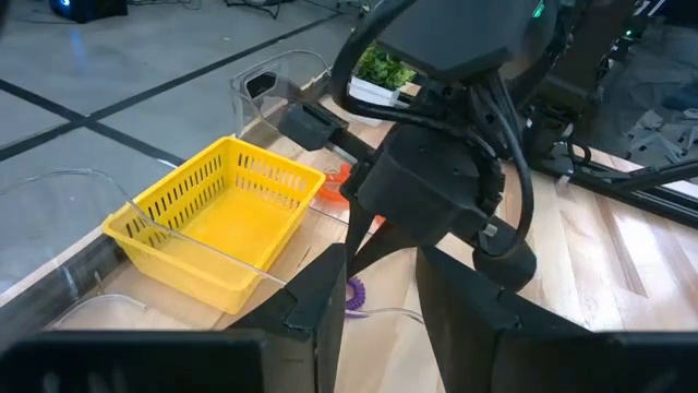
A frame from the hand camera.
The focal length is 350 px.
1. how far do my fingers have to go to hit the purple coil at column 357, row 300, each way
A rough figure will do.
Left: 0.01 m, down: 0.14 m, forward: 0.17 m.
